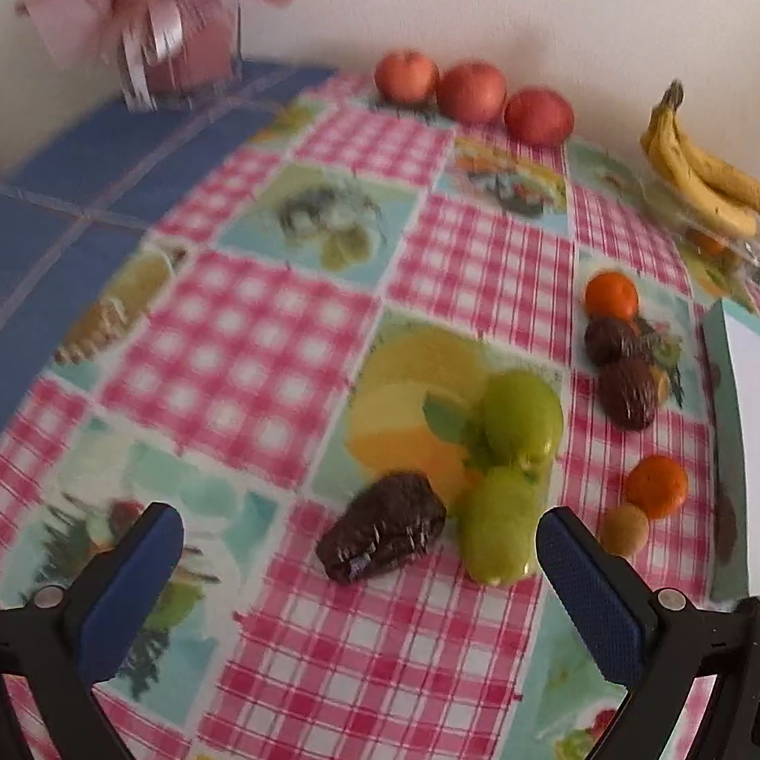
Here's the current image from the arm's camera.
What's the biggest dimension of the wrinkled dark fruit at (396, 517)? 54mm
